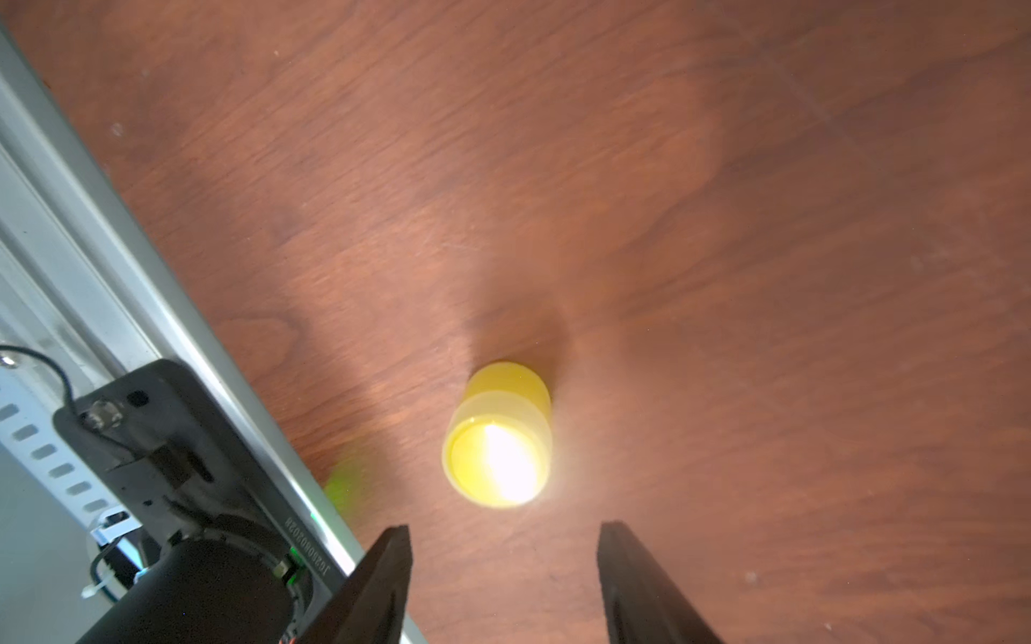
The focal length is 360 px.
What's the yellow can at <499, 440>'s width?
Looks like 3.1 centimetres.
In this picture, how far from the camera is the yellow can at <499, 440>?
Roughly 10.5 centimetres from the viewpoint.
